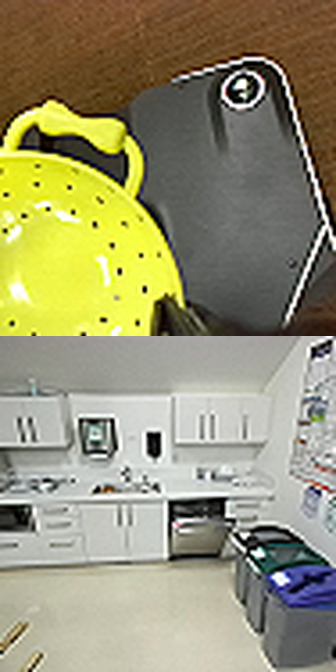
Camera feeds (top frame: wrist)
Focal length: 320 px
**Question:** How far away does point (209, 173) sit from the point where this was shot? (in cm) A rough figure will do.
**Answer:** Its depth is about 45 centimeters.

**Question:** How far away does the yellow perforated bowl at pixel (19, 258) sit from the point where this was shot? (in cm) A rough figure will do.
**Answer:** Its depth is about 14 centimeters.

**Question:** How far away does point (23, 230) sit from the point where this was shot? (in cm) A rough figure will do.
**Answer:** Its depth is about 14 centimeters.

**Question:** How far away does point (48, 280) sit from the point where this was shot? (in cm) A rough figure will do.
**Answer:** Its depth is about 14 centimeters.

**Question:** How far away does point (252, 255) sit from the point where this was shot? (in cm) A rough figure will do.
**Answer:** Its depth is about 40 centimeters.

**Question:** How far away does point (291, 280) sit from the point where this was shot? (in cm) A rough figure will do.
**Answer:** Its depth is about 38 centimeters.

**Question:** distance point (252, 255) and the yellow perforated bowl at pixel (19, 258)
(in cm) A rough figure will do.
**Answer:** approx 32 centimeters

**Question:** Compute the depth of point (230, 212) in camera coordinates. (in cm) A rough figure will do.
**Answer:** About 43 centimeters from the camera.

